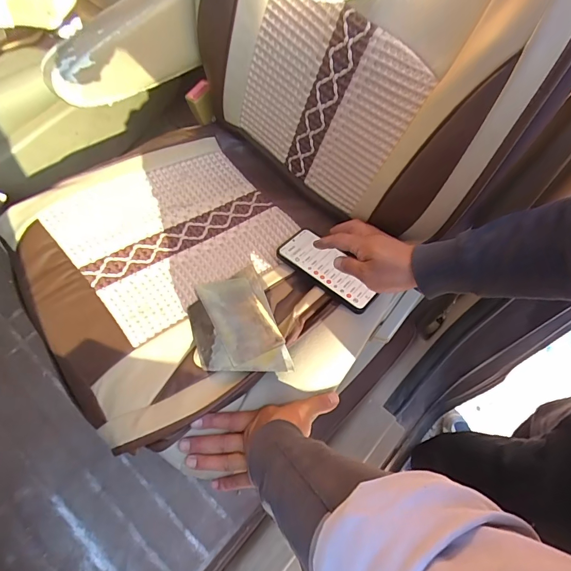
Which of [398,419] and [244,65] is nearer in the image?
[244,65]

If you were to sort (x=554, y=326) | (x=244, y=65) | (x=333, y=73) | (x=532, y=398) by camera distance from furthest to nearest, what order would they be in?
(x=532, y=398)
(x=554, y=326)
(x=244, y=65)
(x=333, y=73)

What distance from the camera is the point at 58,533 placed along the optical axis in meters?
0.73

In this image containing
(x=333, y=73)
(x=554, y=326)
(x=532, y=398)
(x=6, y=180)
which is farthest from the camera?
(x=532, y=398)

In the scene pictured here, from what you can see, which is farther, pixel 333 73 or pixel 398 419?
pixel 398 419

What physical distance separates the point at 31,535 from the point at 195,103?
86.7 centimetres

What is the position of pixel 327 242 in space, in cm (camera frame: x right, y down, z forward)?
(6.1, -6.2, 54.6)

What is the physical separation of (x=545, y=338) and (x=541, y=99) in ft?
1.60

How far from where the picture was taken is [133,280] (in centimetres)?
54.6

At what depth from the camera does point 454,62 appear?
40.6 centimetres

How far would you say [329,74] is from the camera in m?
0.51

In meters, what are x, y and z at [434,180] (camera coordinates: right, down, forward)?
(0.175, -0.124, 0.445)

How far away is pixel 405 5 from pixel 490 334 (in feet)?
1.73

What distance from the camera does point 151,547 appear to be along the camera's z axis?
0.73 metres

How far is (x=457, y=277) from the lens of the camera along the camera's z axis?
436 millimetres

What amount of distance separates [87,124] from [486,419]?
1346 millimetres

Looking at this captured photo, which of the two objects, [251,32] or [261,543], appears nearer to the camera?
[251,32]

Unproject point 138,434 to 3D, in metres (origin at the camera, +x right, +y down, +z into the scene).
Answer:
(-0.173, 0.176, 0.448)

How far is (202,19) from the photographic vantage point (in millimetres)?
469

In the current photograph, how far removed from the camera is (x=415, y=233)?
51.8 cm

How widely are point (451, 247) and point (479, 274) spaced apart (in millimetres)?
47

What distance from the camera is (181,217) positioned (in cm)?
61.4

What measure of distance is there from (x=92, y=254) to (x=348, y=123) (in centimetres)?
41.4
